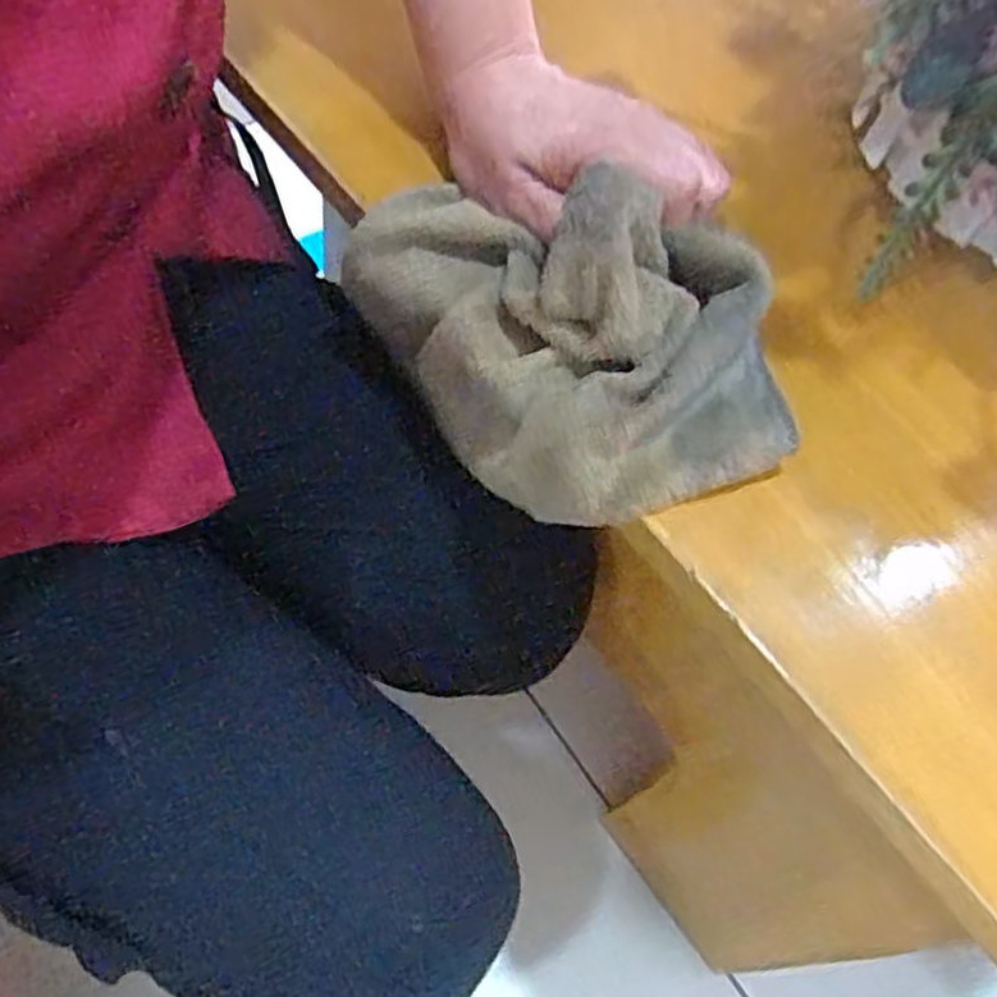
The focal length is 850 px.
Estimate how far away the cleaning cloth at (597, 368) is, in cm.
33.0
